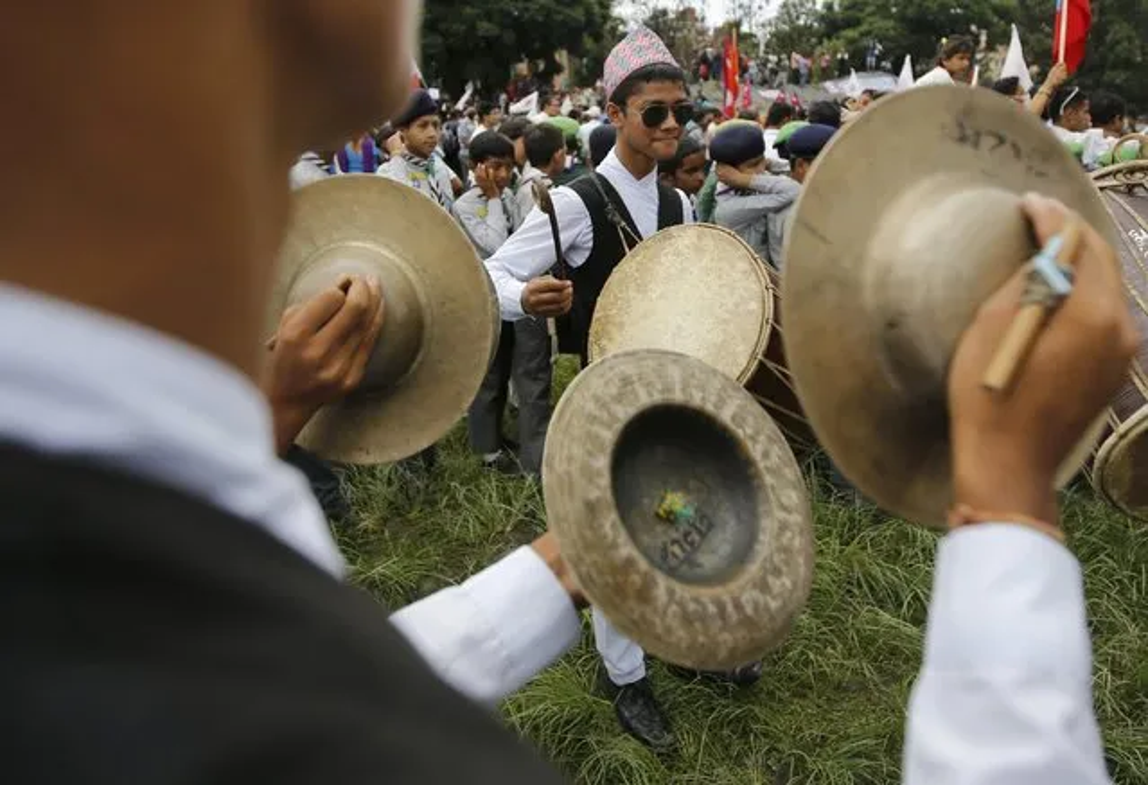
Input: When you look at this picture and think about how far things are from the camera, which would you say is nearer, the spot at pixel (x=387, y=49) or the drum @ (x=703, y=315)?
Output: spot at pixel (x=387, y=49)
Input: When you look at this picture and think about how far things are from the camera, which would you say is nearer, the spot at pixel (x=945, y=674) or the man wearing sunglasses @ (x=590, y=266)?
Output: spot at pixel (x=945, y=674)
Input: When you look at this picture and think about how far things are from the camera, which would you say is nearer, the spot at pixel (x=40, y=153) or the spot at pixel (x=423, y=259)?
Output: spot at pixel (x=40, y=153)
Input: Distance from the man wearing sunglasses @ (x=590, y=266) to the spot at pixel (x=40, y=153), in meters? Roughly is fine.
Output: 2.4
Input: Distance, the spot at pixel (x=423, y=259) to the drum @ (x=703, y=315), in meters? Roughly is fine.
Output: 1.1
